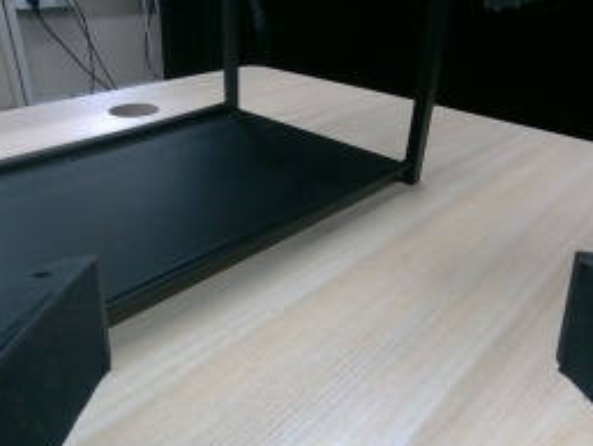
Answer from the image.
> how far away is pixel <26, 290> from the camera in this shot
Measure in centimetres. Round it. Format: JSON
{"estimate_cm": 8}
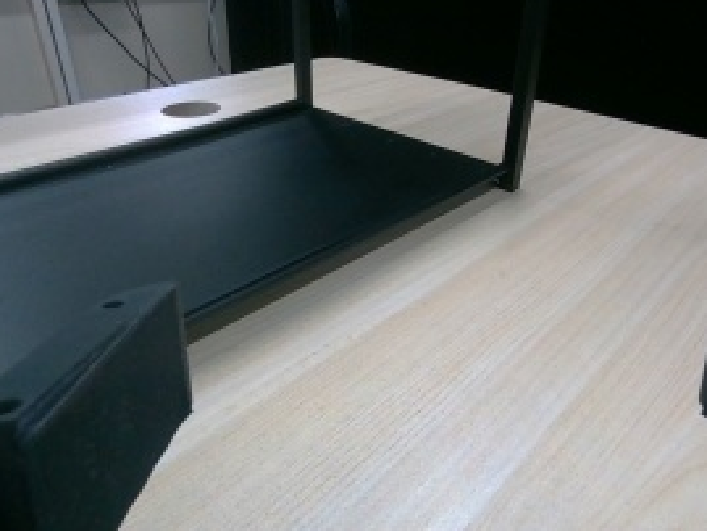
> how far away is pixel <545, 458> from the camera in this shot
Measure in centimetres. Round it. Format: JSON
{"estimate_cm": 17}
